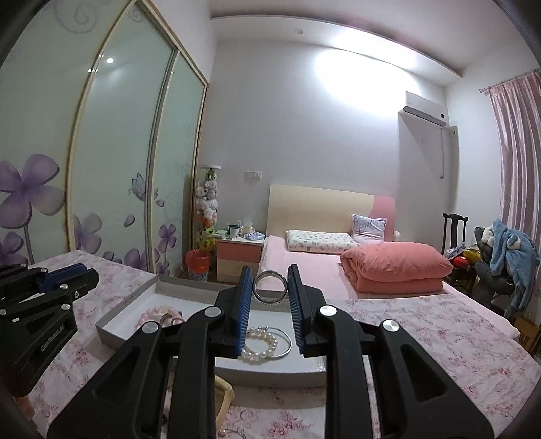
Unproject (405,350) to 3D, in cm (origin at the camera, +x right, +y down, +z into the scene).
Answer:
(4.7, 4.5, 5.0)

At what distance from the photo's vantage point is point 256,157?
7.329 feet

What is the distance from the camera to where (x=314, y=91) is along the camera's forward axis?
6.946 ft

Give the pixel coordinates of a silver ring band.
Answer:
[271,287]

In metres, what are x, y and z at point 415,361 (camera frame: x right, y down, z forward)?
(0.048, 0.047, 0.043)

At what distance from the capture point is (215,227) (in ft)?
7.58

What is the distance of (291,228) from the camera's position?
2211 millimetres

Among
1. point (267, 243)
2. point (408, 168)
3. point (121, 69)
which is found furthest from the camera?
point (408, 168)

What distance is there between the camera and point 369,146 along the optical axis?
2.16 meters

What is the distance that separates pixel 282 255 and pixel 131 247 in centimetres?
118.8

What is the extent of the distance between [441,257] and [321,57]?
2.62m

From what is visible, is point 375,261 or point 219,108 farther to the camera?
point 219,108

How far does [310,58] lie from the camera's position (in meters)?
2.06

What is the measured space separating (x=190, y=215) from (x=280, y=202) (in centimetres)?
104.1

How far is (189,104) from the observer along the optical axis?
6.001ft

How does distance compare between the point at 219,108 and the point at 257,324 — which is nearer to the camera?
the point at 257,324

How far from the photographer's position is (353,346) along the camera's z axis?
0.05 metres

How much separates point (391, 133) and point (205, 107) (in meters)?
2.31
